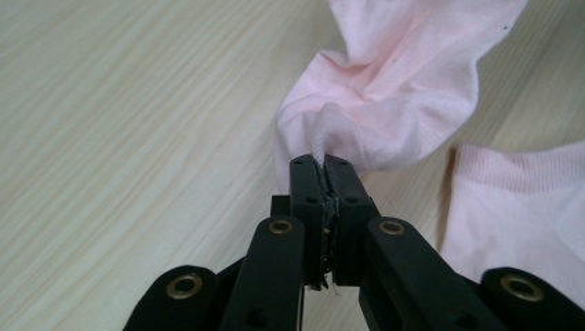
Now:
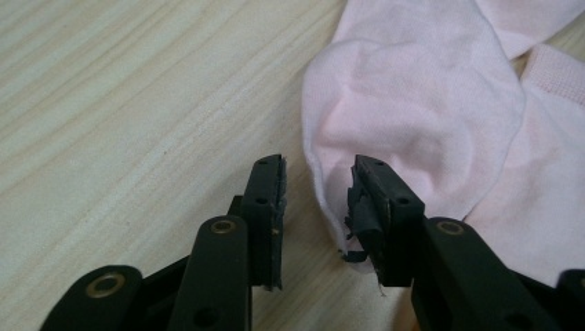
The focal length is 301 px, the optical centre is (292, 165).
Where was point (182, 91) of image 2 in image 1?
[173, 228]
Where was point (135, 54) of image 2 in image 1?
[137, 202]
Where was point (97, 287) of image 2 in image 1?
on the gripper
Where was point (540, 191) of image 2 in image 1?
hidden
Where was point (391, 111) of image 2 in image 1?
hidden
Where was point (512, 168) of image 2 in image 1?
[457, 260]
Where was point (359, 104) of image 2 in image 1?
hidden
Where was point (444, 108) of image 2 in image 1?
hidden
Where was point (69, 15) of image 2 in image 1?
[90, 179]
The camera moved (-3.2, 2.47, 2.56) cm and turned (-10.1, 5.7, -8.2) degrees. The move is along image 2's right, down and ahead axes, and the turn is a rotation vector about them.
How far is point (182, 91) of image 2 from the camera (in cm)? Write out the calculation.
In image 1: (173, 228)
Lens distortion: small
Corrected for the turn = (173, 228) rotated by (10.1, -5.7, 8.2) degrees = (135, 156)
Shift in y = 156 − 91 = 65 px
Pixels from centre = 156 − 165 = -9 px
Depth = (focal length × move down − pixels from centre × move ahead) / shift = (301 × 2.47 − (-9) × 2.56) / 65 = (743.47 − (-23.04)) / 65 = 766.51 / 65 = 11.8 cm
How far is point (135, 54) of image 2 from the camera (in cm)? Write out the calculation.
In image 1: (137, 202)
Lens distortion: small
Corrected for the turn = (137, 202) rotated by (10.1, -5.7, 8.2) degrees = (97, 123)
Shift in y = 123 − 54 = 69 px
Pixels from centre = 123 − 165 = -42 px
Depth = (focal length × move down − pixels from centre × move ahead) / shift = (301 × 2.47 − (-42) × 2.56) / 69 = (743.47 − (-107.52)) / 69 = 850.99 / 69 = 12.3 cm
